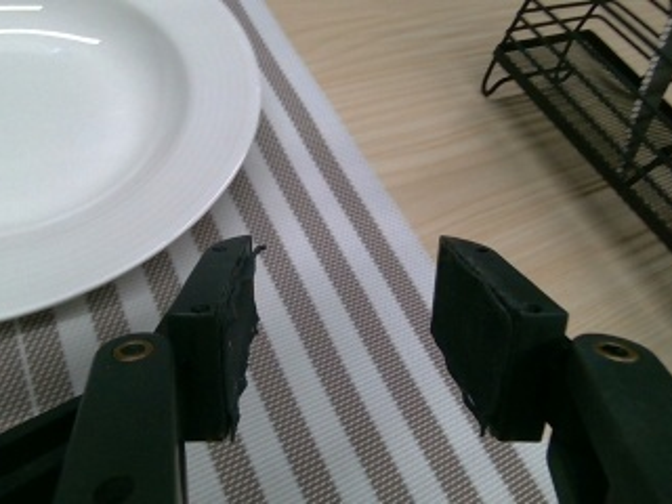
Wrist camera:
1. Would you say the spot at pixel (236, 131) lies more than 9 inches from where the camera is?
no
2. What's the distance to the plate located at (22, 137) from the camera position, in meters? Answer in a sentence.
In camera coordinates, the plate located at (22, 137) has a depth of 0.185 meters.
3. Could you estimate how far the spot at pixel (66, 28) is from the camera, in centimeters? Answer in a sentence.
The spot at pixel (66, 28) appears at a camera distance of 21.1 centimeters.
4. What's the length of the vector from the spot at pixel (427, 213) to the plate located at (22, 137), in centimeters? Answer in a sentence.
The spot at pixel (427, 213) and the plate located at (22, 137) are 18.3 centimeters apart.
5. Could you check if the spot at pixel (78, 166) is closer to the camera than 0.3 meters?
yes
